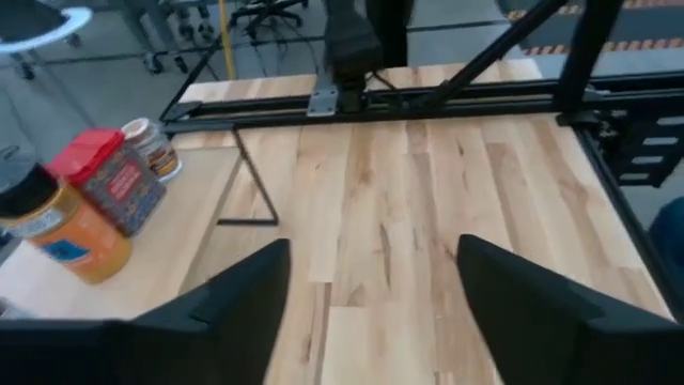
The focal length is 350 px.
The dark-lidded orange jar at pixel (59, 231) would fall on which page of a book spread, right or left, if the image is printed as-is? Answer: Left.
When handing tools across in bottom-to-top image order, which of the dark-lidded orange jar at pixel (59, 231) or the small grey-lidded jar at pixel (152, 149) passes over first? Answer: The dark-lidded orange jar.
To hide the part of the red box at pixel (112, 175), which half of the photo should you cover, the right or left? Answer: Left.
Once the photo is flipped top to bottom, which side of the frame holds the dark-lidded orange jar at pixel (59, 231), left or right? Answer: Left.
